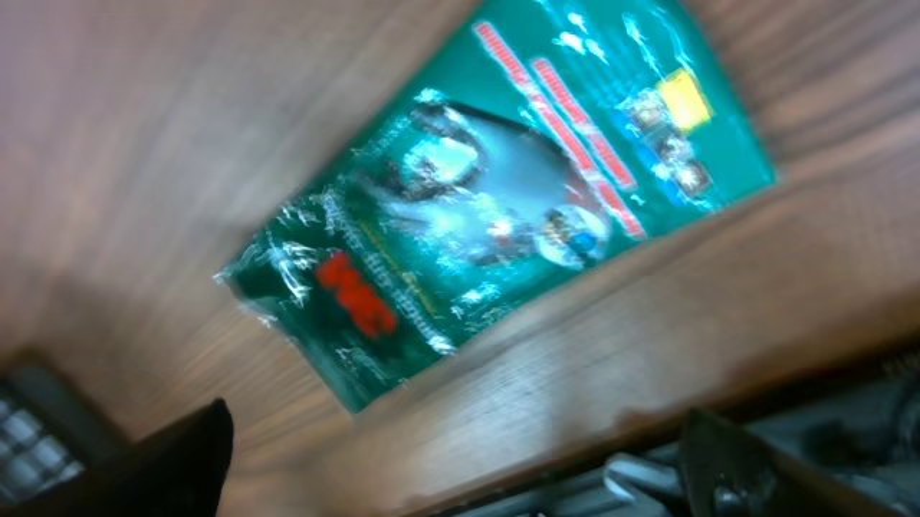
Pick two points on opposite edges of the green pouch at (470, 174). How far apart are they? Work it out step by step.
Actual span: about 13.2 cm
Endpoints: (416, 76), (537, 295)
Span in pixels = sqrt((537 - 416)^2 + (295 - 76)^2) = 250 px
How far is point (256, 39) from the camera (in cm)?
28.1
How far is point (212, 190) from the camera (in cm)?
33.9
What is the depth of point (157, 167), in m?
0.35
